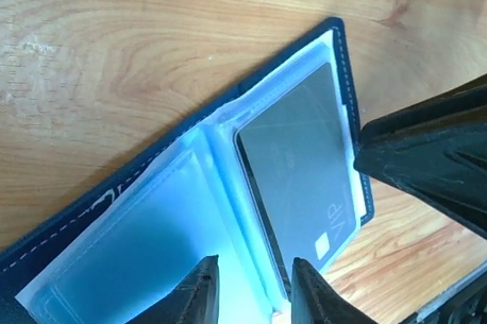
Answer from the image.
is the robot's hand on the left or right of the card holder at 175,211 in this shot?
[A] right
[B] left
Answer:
A
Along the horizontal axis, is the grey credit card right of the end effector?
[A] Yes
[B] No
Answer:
A
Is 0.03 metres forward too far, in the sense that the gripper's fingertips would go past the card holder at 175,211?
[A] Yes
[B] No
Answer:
A
